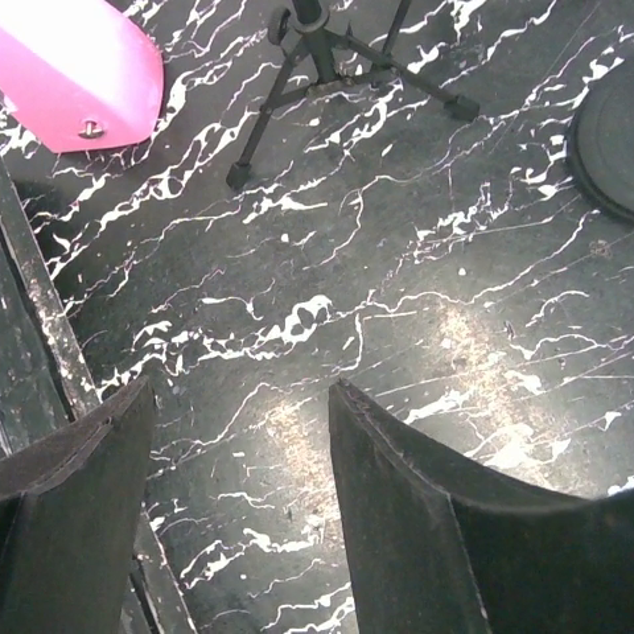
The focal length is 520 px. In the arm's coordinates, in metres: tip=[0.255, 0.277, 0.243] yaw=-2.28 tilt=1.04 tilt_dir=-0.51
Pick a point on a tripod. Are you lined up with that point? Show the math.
Tripod: pixel (318, 42)
Spot straight below the gripper: (346, 396)
Gap right in the image ~ 0.001 m
Gap up in the image ~ 0.216 m
Image right, in the arm's axes = (cos(yaw), sin(yaw)) = (cos(-2.28), sin(-2.28)) = (-0.651, -0.759)
Image up, in the arm's axes = (-sin(yaw), cos(yaw)) = (0.759, -0.651)
Move = gap right * image right + gap up * image up = 0.001 * (-0.651, -0.759) + 0.216 * (0.759, -0.651) = (0.163, -0.141) m
Target = tip + move = (0.255, 0.277) + (0.163, -0.141) = (0.418, 0.136) m
Distance to move = sqrt(0.163**2 + (-0.141)**2) = 0.216 m
Lined up (within 0.02 m)? 0.216 >= 0.02, so no
